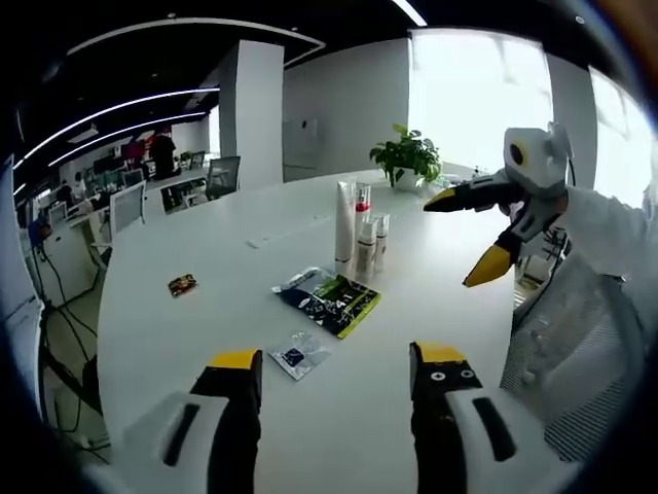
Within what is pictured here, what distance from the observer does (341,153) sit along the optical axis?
295.0 cm

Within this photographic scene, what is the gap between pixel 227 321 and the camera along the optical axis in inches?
12.03

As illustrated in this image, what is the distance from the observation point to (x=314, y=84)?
9.114 ft

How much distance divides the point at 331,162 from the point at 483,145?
2.159 meters

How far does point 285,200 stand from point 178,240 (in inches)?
18.47

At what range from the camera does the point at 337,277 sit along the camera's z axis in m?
0.410

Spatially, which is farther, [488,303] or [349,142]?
[349,142]

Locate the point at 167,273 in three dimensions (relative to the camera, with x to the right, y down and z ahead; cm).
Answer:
(-39.6, 6.1, 40.5)

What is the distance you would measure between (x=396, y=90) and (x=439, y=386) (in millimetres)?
2960

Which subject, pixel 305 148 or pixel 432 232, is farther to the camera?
pixel 305 148

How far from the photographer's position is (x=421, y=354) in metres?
0.090

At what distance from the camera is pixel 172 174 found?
2.202m

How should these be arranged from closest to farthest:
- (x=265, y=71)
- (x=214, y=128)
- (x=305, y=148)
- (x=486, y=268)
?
(x=486, y=268) < (x=265, y=71) < (x=305, y=148) < (x=214, y=128)

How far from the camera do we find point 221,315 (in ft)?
1.040

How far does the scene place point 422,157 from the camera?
0.974m

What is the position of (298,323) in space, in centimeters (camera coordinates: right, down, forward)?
(-5.2, 11.5, 31.5)

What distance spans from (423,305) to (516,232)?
0.766 ft

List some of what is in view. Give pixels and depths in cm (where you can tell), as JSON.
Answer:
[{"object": "tall white tube", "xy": [343, 227], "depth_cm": 38.5}, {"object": "small clear packet", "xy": [297, 355]}, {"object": "red-capped bottle", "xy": [362, 206], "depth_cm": 40.9}, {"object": "white round table", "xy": [206, 319], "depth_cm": 30.4}, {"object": "potted plant", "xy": [409, 161], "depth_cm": 97.8}]
